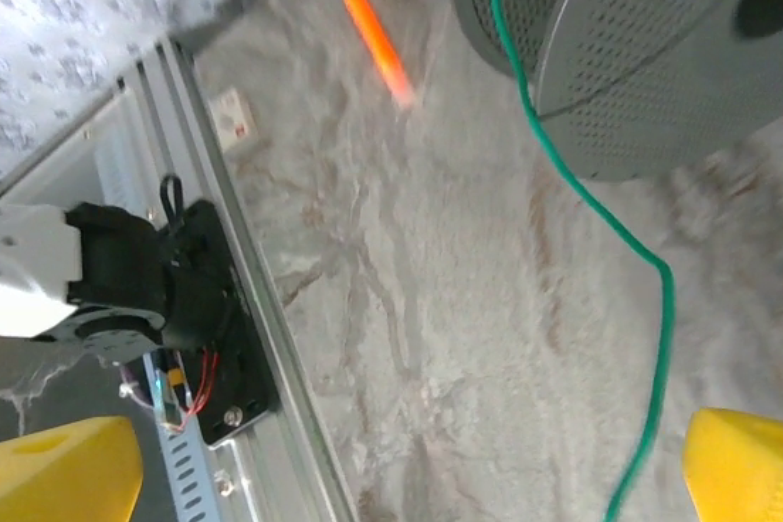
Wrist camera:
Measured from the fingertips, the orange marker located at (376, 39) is 39.9 cm away.
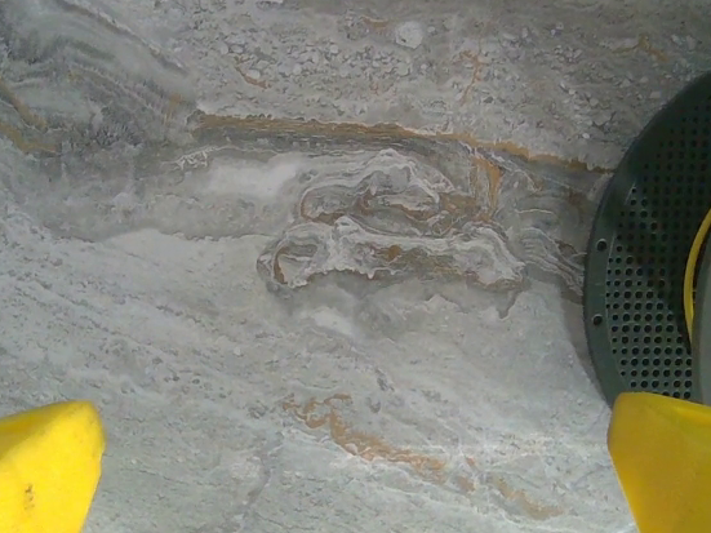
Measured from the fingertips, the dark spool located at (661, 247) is 16.6 cm away.
